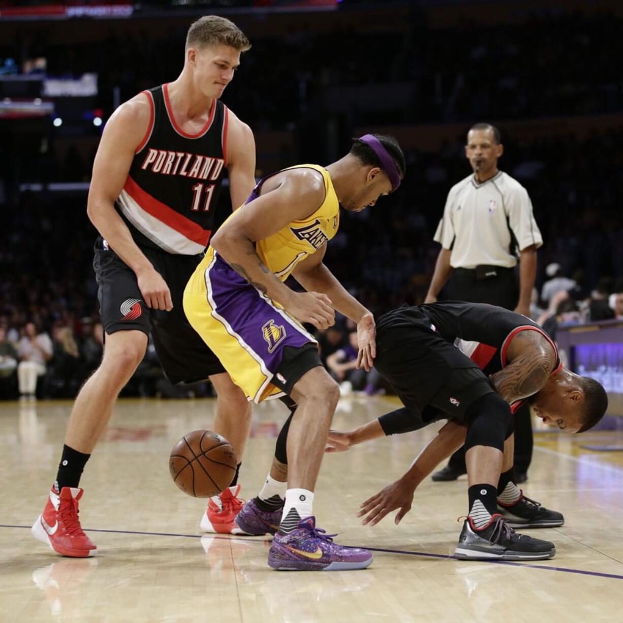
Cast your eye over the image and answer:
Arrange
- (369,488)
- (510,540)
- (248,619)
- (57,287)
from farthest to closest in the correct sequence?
(57,287), (369,488), (510,540), (248,619)

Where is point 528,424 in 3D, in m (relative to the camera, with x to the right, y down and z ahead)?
(1.31, 0.68, 5.58)

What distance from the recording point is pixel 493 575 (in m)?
3.26

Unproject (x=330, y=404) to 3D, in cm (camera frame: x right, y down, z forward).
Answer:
(7, 35, 349)

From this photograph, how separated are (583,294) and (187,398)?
22.7ft

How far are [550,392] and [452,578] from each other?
115 centimetres

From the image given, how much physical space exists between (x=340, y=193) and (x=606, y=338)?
5.35m

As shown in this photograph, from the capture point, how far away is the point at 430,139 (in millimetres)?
23141

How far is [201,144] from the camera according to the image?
416cm

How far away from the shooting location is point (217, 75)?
4.00m

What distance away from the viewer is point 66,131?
24250 mm

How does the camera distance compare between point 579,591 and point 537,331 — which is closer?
point 579,591

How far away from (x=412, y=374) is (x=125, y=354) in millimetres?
1201

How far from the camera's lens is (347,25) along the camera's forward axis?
26078 millimetres

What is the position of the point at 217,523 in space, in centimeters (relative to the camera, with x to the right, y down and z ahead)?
(-43, 97, 424)

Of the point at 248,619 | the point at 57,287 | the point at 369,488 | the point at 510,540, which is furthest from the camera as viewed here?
the point at 57,287

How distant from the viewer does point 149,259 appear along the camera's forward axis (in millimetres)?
4148

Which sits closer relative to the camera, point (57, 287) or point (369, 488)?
point (369, 488)

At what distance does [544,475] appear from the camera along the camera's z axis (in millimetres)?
5949

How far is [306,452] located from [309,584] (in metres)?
0.49

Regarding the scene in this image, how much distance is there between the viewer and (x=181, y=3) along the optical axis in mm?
26328

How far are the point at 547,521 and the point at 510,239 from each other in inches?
86.1

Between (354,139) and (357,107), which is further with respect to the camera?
(357,107)
